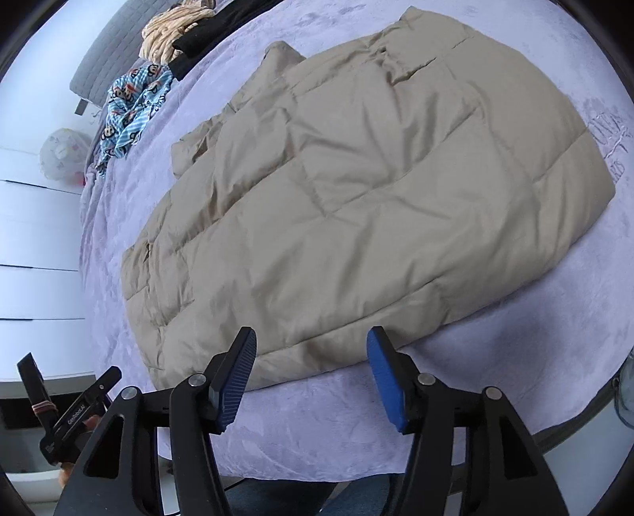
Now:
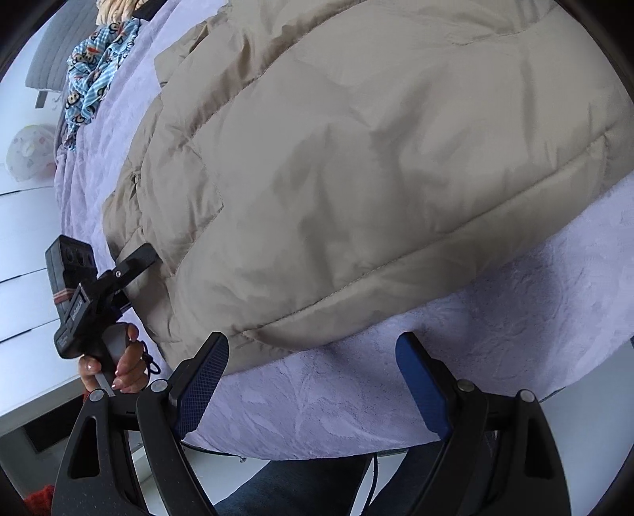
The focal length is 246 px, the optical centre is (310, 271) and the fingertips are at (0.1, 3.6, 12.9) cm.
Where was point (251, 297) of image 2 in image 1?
[200, 354]
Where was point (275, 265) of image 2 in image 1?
[209, 341]
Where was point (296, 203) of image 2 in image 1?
[219, 315]
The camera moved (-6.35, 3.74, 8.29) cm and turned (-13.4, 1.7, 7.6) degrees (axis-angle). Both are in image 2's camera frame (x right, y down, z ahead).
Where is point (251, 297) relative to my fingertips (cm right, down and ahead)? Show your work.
Match in image 1: (200, 354)
Lens distortion: too large to triangulate
Depth by eye ≈ 14.3 cm
Right of the camera ≈ -3.6 cm
Down from the camera ≈ 1.5 cm
Offset = (right, down, depth) - fingertips = (-3.6, 1.5, 14.3) - (0.1, 3.6, 12.9) = (-3.7, -2.1, 1.4) cm
If I closed now, would that point be between the fingertips? no
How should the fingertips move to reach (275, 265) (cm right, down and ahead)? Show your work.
Match in image 1: (209, 341)
Lens distortion: too large to triangulate
Depth by eye ≈ 12.5 cm
Right of the camera = (x - centre x) × depth / focal length = (275 - 310) × 12.5 / 246 = -1.8 cm
Down from the camera = (y - centre y) × depth / focal length = (265 - 271) × 12.5 / 246 = -0.3 cm
Offset = (right, down, depth) - fingertips = (-1.8, -0.3, 12.5) - (0.1, 3.6, 12.9) = (-1.9, -3.9, -0.4) cm
If I closed now, would that point be between the fingertips? no
